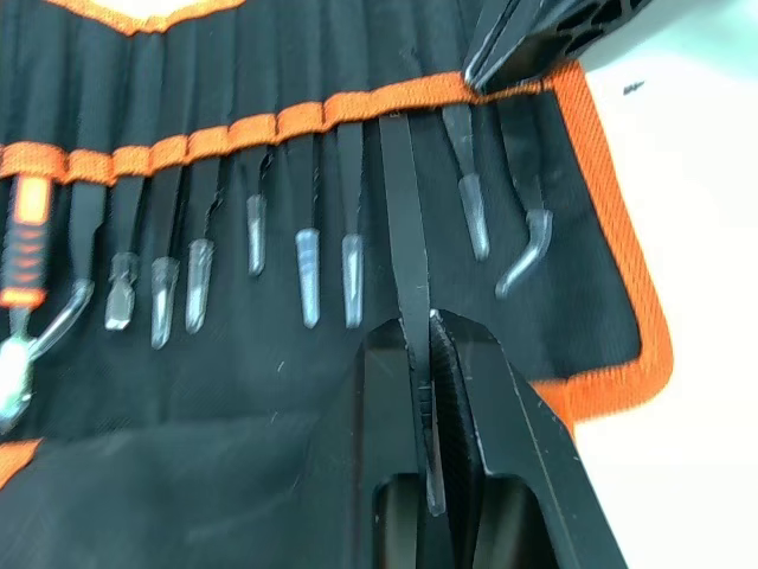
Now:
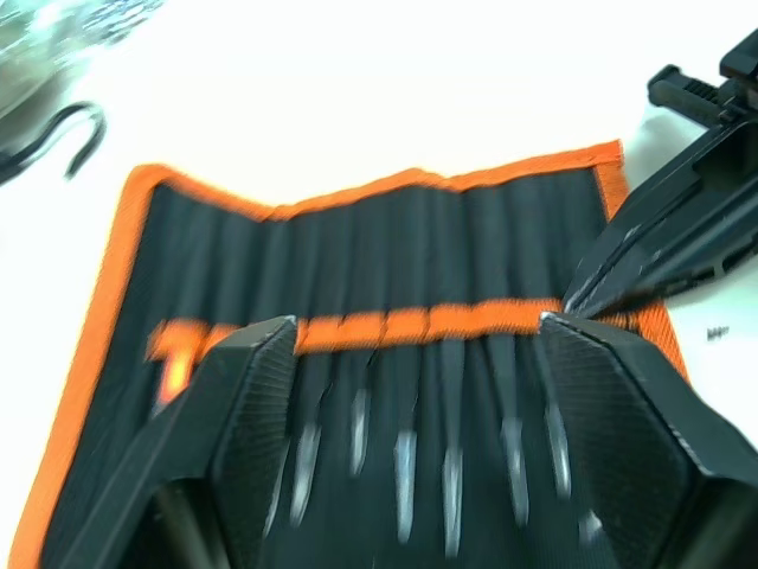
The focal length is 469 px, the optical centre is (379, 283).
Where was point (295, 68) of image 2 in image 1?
out of view
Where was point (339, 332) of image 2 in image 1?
[225, 140]
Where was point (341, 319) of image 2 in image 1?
[227, 128]
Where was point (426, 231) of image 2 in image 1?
[319, 22]
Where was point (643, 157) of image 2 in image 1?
out of view
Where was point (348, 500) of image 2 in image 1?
[248, 304]
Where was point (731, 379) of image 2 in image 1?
[640, 129]
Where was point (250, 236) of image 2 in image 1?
[116, 50]
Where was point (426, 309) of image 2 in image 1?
[321, 103]
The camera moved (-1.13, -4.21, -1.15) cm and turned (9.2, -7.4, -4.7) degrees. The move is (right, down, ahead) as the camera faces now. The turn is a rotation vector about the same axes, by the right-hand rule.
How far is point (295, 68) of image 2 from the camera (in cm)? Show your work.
Same point in image 1: out of view, so can't triangulate
Depth by eye ~ 27.2 cm
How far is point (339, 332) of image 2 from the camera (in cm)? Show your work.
Same point in image 1: (225, 140)
Lens distortion: small
Corrected for the turn = (225, 140) rotated by (-9.2, 7.4, 4.7) degrees = (302, 213)
Disparity in y = 213 - 332 = -119 px
Pixels from centre = 213 - 283 = -70 px
Depth = (focal length * move down - pixels from centre * move ahead) / disparity = (469 * (-4.21) - (-70) * (-1.15)) / (-119) = (-1974.49 - 80.5) / (-119) = -2054.99 / (-119) = 17.3 cm
